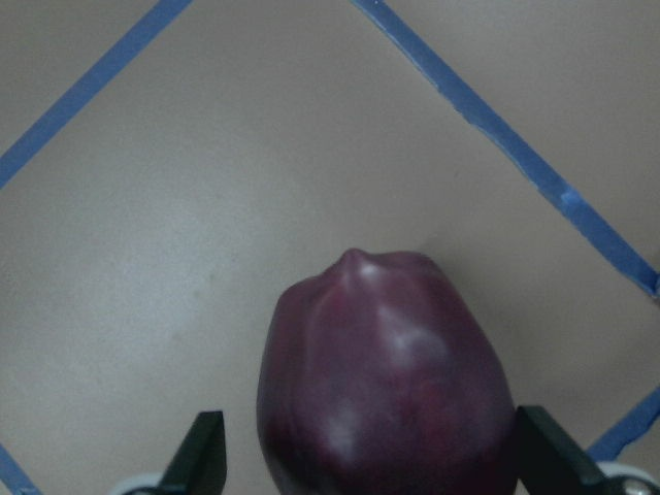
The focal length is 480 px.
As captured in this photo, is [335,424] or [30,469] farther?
[30,469]

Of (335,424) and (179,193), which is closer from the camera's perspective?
(335,424)

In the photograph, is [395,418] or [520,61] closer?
[395,418]

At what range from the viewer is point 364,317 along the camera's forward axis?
0.136 metres

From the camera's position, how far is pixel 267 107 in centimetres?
19.3

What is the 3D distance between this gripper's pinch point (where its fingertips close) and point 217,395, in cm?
6.5

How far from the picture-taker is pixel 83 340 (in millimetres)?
196

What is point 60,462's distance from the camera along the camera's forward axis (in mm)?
195

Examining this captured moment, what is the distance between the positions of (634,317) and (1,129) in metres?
0.265

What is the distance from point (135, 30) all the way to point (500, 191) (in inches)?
6.39

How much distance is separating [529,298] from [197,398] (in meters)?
0.135

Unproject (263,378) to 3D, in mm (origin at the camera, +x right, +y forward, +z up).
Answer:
(-23, 158, -43)

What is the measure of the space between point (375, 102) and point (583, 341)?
0.121m

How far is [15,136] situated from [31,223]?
3.8 centimetres

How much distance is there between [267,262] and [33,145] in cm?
11.2

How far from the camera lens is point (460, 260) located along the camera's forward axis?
18.4cm

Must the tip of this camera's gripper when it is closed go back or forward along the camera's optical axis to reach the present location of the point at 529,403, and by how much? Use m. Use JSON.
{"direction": "forward", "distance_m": 0.020}

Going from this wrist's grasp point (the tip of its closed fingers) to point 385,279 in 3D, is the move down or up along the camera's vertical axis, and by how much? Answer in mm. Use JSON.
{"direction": "up", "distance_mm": 48}

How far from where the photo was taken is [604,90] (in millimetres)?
182

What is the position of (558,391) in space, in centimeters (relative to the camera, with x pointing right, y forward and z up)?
(8.5, 17.9, -5.4)

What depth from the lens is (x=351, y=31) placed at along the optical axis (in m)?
0.191

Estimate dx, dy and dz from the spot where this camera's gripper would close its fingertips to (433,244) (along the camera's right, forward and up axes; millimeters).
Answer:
(27, 25, 59)

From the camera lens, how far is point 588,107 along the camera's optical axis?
182mm

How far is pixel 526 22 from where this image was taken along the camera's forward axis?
18.6 cm

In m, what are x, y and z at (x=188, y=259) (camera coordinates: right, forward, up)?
(-0.058, 0.193, -0.005)
